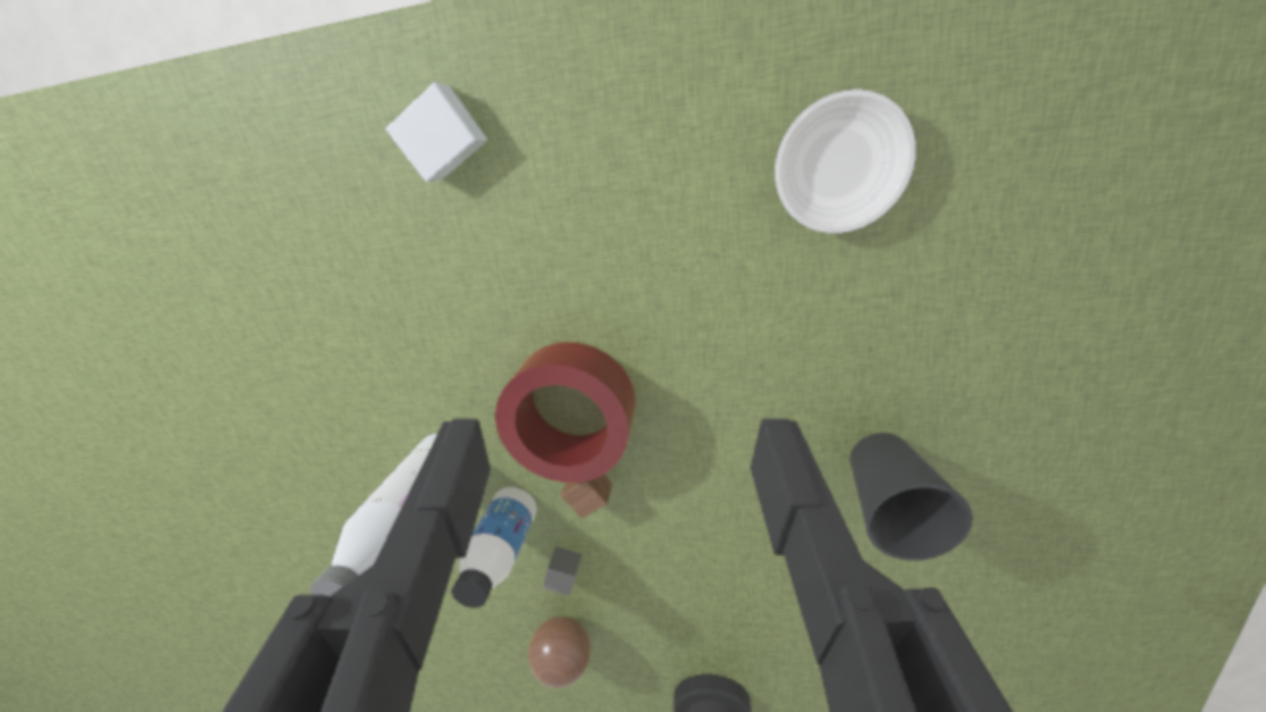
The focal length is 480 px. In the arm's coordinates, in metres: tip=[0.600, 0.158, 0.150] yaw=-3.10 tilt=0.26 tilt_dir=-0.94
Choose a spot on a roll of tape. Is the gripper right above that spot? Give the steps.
Roll of tape: pixel (550, 442)
Where the gripper would land: (667, 268)
Error right in the picture ≈ -0.095 m
Error up in the picture ≈ -0.153 m
Picture right, in the arm's axes = (cos(yaw), sin(yaw)) = (cos(-3.10), sin(-3.10)) = (-0.999, -0.042)
Picture up, in the arm's axes = (-sin(yaw), cos(yaw)) = (0.042, -0.999)
Move = error right × picture right + error up × picture up = -0.095 × (-0.999, -0.042) + (-0.153) × (0.042, -0.999) = (0.088, 0.157) m
Goal = tip + move = (0.600, 0.158) + (0.088, 0.157) = (0.688, 0.315) m
Distance to move = √(0.088² + 0.157²) = 0.180 m
Lined up (within 0.02 m)? 0.180 ≥ 0.02, so no
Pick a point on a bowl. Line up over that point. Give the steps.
Bowl: pixel (845, 161)
Where the gripper would land: (667, 268)
Error right in the picture ≈ 0.117 m
Error up in the picture ≈ 0.079 m
Picture right, in the arm's axes = (cos(yaw), sin(yaw)) = (cos(-3.10), sin(-3.10)) = (-0.999, -0.042)
Picture up, in the arm's axes = (-sin(yaw), cos(yaw)) = (0.042, -0.999)
Move = error right × picture right + error up × picture up = 0.117 × (-0.999, -0.042) + 0.079 × (0.042, -0.999) = (-0.114, -0.084) m
Goal = tip + move = (0.600, 0.158) + (-0.114, -0.084) = (0.486, 0.074) m
Distance to move = √((-0.114)² + (-0.084)²) = 0.142 m
Lined up before the move (within 0.02 m)? 0.142 ≥ 0.02, so no
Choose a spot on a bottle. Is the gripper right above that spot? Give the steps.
Bottle: pixel (493, 546)
Where the gripper would land: (667, 268)
Error right in the picture ≈ -0.136 m
Error up in the picture ≈ -0.228 m
Picture right, in the arm's axes = (cos(yaw), sin(yaw)) = (cos(-3.10), sin(-3.10)) = (-0.999, -0.042)
Picture up, in the arm's axes = (-sin(yaw), cos(yaw)) = (0.042, -0.999)
Move = error right × picture right + error up × picture up = -0.136 × (-0.999, -0.042) + (-0.228) × (0.042, -0.999) = (0.126, 0.233) m
Goal = tip + move = (0.600, 0.158) + (0.126, 0.233) = (0.726, 0.391) m
Distance to move = √(0.126² + 0.233²) = 0.265 m
Lined up (within 0.02 m)? 0.265 ≥ 0.02, so no
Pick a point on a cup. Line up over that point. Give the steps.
Cup: pixel (912, 511)
Where the gripper would land: (667, 268)
Error right in the picture ≈ 0.205 m
Error up in the picture ≈ -0.177 m
Picture right, in the arm's axes = (cos(yaw), sin(yaw)) = (cos(-3.10), sin(-3.10)) = (-0.999, -0.042)
Picture up, in the arm's axes = (-sin(yaw), cos(yaw)) = (0.042, -0.999)
Move = error right × picture right + error up × picture up = 0.205 × (-0.999, -0.042) + (-0.177) × (0.042, -0.999) = (-0.212, 0.168) m
Goal = tip + move = (0.600, 0.158) + (-0.212, 0.168) = (0.388, 0.326) m
Distance to move = √((-0.212)² + 0.168²) = 0.270 m
Lined up before the move (within 0.02 m)? 0.270 ≥ 0.02, so no
